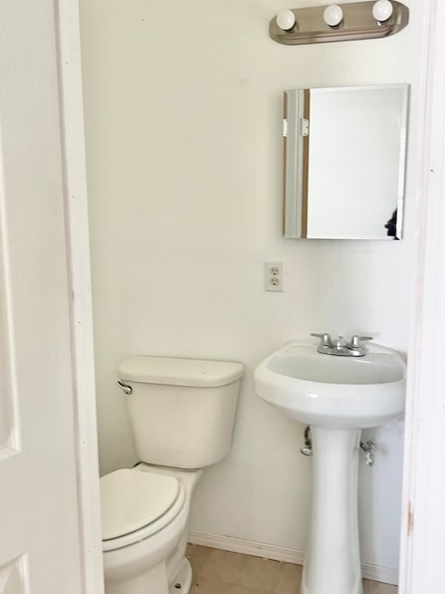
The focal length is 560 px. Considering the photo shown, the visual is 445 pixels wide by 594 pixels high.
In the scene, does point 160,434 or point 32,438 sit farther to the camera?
point 160,434

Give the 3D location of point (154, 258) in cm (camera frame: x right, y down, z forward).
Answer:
(-26, -15, 212)

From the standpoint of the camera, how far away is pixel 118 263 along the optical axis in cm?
217

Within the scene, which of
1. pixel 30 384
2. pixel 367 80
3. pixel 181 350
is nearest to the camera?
pixel 30 384

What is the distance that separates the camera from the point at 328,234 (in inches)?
73.8

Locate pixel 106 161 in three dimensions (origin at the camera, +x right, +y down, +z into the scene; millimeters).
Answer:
(-444, -518, 2121)

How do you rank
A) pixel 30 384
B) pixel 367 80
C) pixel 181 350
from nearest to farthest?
pixel 30 384 → pixel 367 80 → pixel 181 350

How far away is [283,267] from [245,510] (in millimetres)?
950

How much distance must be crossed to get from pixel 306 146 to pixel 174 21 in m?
0.66

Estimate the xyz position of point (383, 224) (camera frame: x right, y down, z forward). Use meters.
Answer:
(0.52, -0.24, 1.82)

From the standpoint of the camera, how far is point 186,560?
208 centimetres

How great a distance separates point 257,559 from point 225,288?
3.40 ft

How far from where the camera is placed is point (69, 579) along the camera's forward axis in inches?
41.2

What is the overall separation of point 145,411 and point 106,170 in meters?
0.91

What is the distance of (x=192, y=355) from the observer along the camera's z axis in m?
2.12

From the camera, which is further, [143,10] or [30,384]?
[143,10]

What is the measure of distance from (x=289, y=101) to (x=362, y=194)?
391mm

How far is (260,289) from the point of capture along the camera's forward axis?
2.01 m

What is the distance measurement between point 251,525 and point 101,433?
69 cm

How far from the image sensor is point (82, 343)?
3.43 feet

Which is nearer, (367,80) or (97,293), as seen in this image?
(367,80)

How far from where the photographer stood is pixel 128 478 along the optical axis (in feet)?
6.09

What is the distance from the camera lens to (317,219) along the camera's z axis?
6.18ft
